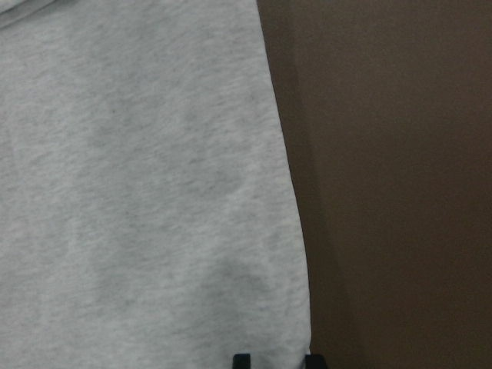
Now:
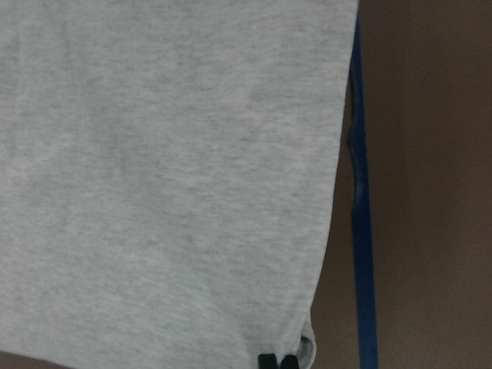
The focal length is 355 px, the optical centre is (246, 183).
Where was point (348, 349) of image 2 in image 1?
out of view
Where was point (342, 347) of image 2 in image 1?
out of view
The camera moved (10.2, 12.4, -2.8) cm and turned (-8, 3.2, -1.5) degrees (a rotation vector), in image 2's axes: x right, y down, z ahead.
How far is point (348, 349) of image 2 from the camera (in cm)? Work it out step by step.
In image 1: out of view, so can't triangulate
Depth by eye: about 19.6 cm
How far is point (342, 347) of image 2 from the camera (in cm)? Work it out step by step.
In image 1: out of view, so can't triangulate
Depth by eye: about 19.6 cm
